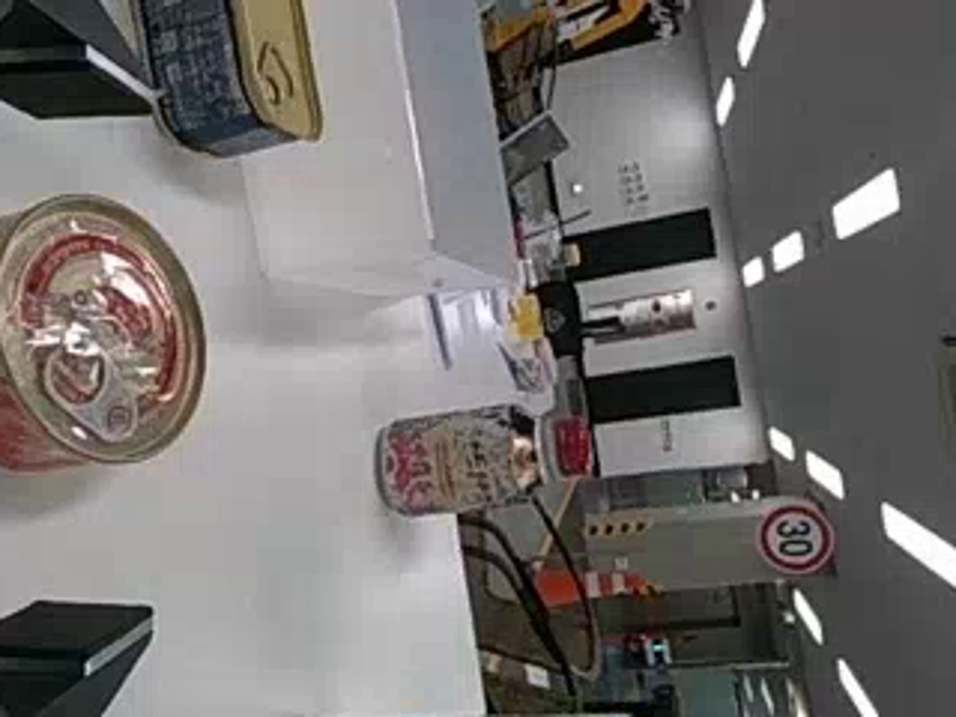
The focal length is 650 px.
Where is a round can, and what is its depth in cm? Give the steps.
Pixel: (67, 351)
Edge pixels: (58, 198), (73, 463)
Apparent span = sqrt((73 - 58)**2 + (463 - 198)**2) = 265 px
Actual span ~ 7.1 cm
Depth = focal length * actual span / apparent span = 650 * 7.1 / 265 = 17.4 cm
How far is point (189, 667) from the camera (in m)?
0.231
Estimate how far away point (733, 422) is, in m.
7.733
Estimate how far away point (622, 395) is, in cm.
812.6
